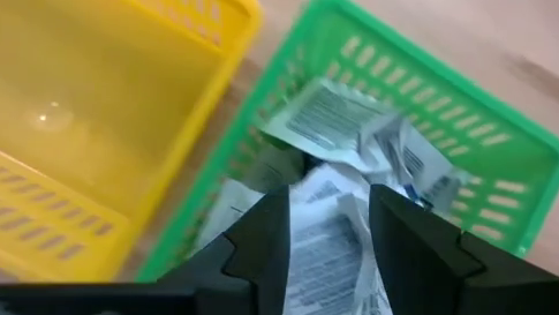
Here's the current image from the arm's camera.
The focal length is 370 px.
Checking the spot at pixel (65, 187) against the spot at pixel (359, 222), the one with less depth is the spot at pixel (359, 222).
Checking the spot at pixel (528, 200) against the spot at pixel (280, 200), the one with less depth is the spot at pixel (280, 200).
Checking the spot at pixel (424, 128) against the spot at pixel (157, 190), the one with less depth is the spot at pixel (157, 190).
